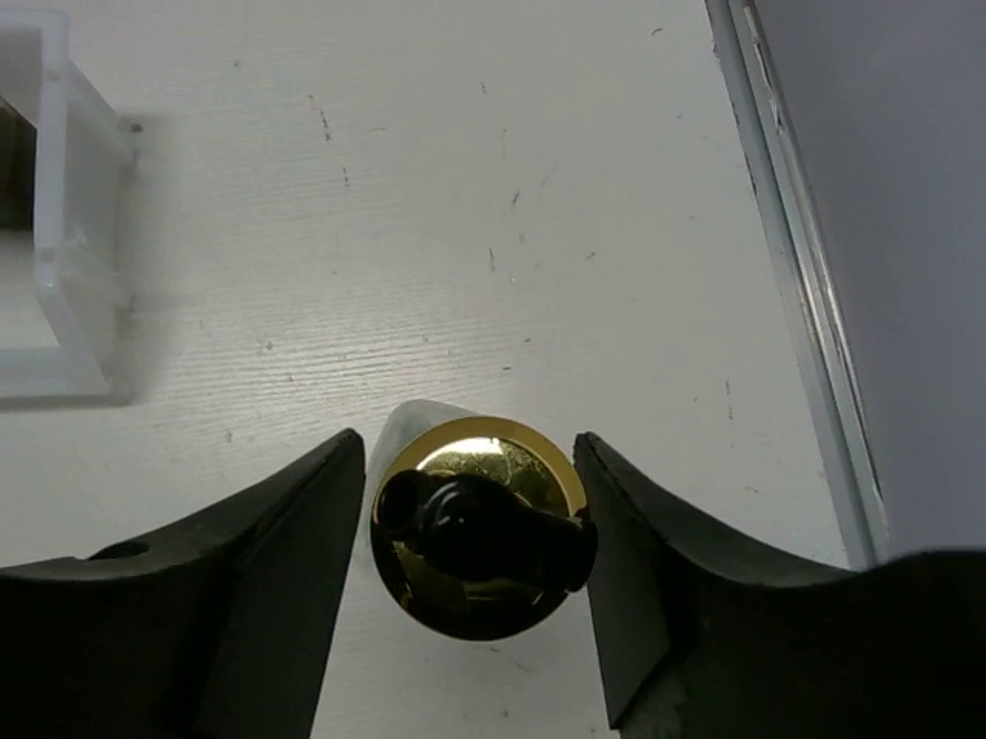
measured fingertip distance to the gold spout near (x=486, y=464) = 3.4 cm
